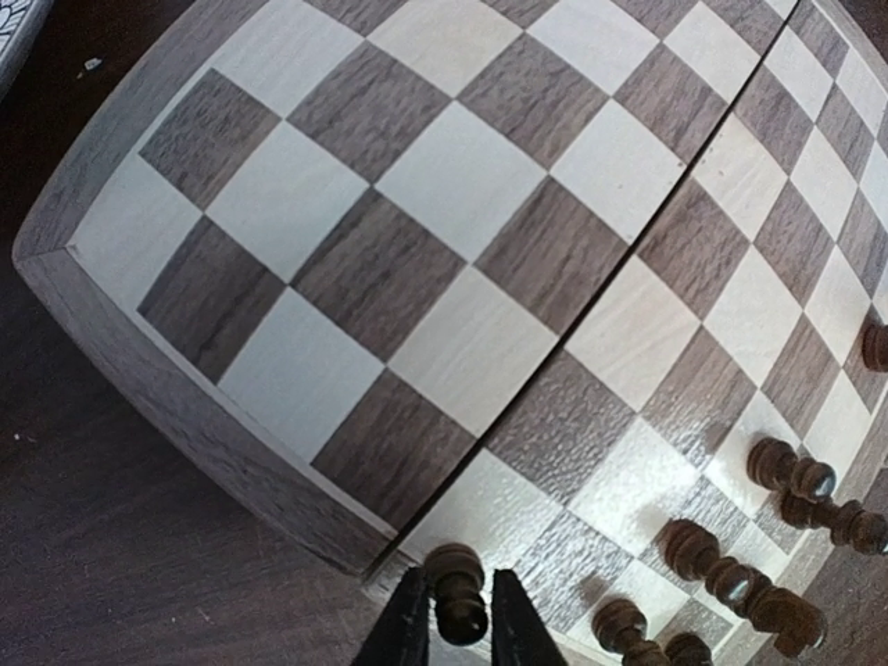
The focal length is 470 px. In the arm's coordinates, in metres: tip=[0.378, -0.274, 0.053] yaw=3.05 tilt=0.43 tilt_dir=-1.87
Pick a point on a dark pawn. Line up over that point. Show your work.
Dark pawn: at (454, 572)
Going straight down, the gripper lands at: (462, 588)
Error right in the image ≈ -0.001 m
Error up in the image ≈ 0.003 m
Image right, in the arm's axes = (cos(yaw), sin(yaw)) = (cos(3.05), sin(3.05)) = (-0.996, 0.091)
Image up, in the arm's axes = (-sin(yaw), cos(yaw)) = (-0.091, -0.996)
Move = error right · image right + error up · image up = -0.001 · (-0.996, 0.091) + 0.003 · (-0.091, -0.996) = (0.001, -0.003) m
New position = tip + move = (0.378, -0.274) + (0.001, -0.003) = (0.379, -0.277) m
Distance to move = √(0.001² + (-0.003)²) = 0.003 m
Lined up before the move (within 0.02 m)? 0.003 < 0.02, so yes
